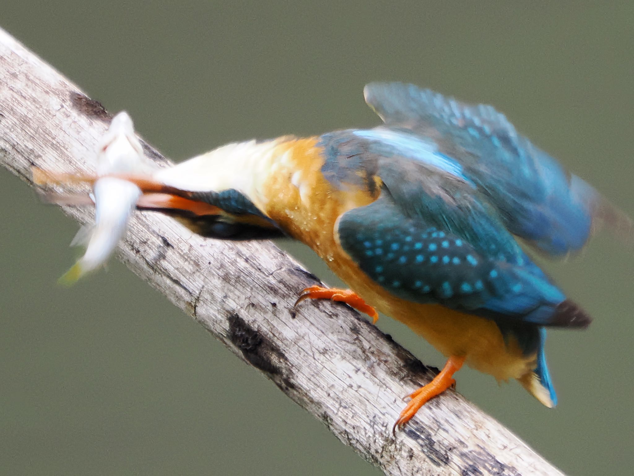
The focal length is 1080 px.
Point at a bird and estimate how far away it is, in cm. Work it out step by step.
Position in the image: (412, 225)
Edge pixels: (115, 176), (629, 238)
Apparent size = √((629 - 115)² + (238 - 176)²) = 518 px
Physical size ≈ 13.6 cm
Distance from the camera = focal length · physical size / apparent size = 1080 · 13.6 / 518 = 28.4 cm
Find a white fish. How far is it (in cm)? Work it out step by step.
Position in the image: (110, 196)
Edge pixels: (75, 281), (129, 116)
Apparent size = √((129 - 75)² + (281 - 116)²) = 174 px
Physical size ≈ 4.3 cm
Distance from the camera = focal length · physical size / apparent size = 1080 · 4.3 / 174 = 26.7 cm
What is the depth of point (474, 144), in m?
0.302
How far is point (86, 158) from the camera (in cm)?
32.5
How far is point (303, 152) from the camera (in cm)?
28.1
